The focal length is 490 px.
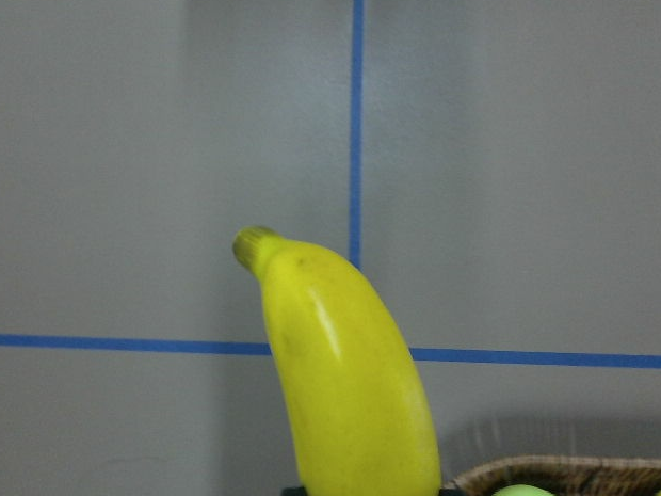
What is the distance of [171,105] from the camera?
458 millimetres

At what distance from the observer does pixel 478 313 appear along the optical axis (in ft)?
1.33

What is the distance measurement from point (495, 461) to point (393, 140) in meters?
0.27

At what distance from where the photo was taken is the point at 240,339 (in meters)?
0.42

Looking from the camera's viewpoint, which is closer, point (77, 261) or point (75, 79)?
point (77, 261)

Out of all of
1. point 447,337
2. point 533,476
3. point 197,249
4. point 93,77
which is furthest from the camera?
point 93,77

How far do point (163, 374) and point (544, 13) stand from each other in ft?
1.53

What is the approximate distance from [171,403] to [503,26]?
0.44m

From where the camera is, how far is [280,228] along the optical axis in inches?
16.98

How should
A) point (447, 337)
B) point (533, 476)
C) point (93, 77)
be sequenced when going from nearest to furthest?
point (533, 476) → point (447, 337) → point (93, 77)

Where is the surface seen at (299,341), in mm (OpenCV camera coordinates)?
(-9, 26, 139)

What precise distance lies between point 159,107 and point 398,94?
221mm

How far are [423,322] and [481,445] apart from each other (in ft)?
0.34

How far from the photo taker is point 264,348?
16.38 inches

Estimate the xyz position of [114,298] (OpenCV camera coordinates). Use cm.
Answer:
(-19.0, 4.4, 43.2)

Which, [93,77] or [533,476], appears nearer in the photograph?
[533,476]

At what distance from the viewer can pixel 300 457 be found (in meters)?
0.14

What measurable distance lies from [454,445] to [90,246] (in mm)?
356

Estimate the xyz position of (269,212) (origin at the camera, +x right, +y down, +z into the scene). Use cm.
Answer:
(-5.4, -3.1, 43.4)

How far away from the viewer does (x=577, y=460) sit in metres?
0.35

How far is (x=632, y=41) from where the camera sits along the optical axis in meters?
0.43

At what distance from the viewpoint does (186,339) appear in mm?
422

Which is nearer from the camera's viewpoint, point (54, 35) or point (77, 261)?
point (77, 261)
